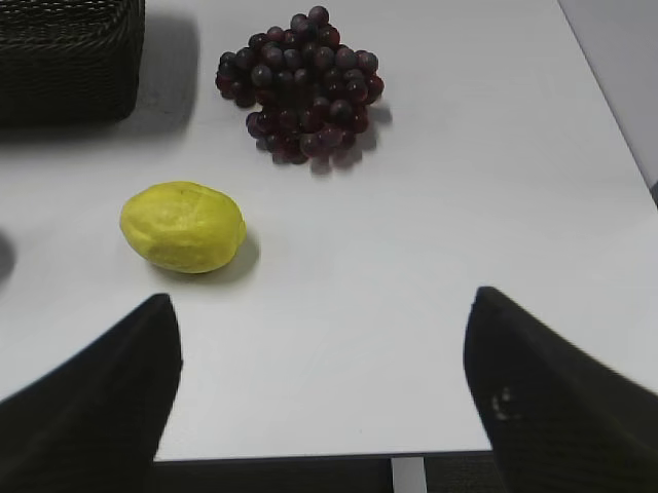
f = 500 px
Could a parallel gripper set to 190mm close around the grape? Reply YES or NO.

YES

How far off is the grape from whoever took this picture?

approximately 432mm

